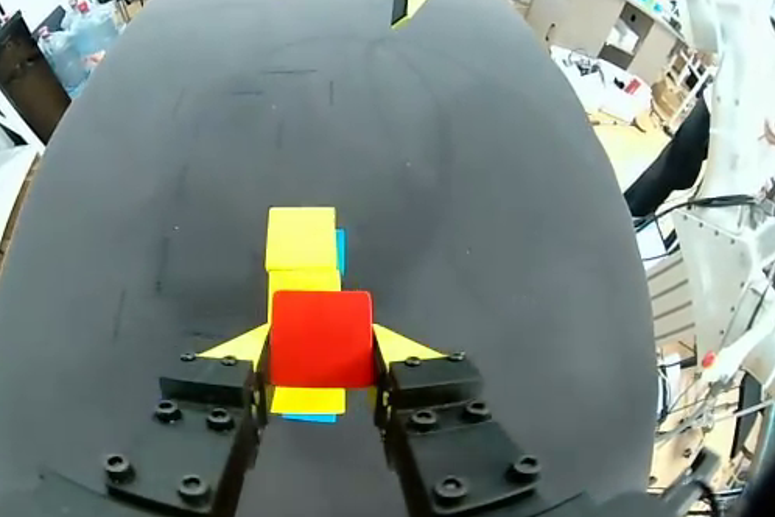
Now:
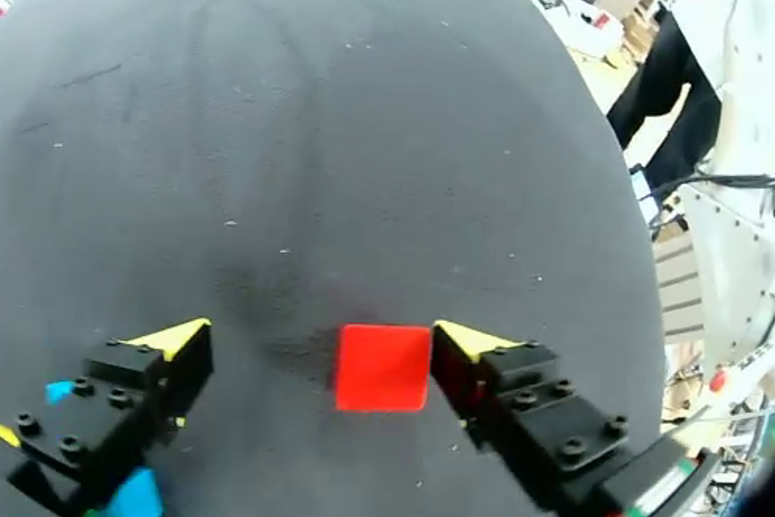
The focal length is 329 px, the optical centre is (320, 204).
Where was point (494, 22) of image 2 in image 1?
[536, 84]
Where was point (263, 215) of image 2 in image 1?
[423, 163]
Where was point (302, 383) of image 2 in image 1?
[446, 246]
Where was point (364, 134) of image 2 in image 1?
[469, 135]
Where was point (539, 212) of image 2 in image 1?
[557, 186]
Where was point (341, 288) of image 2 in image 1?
[463, 202]
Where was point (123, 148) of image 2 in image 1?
[331, 117]
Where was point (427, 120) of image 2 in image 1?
[499, 133]
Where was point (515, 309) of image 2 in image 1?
[547, 229]
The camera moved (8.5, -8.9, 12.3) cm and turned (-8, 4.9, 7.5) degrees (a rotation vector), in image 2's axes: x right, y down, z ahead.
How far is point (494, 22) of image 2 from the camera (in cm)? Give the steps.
In image 1: (536, 84)
Lens distortion: too large to triangulate
Depth ≈ 20.9 cm
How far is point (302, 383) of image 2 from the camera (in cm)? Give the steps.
In image 1: (446, 246)
Lens distortion: too large to triangulate
Depth ≈ 12.4 cm
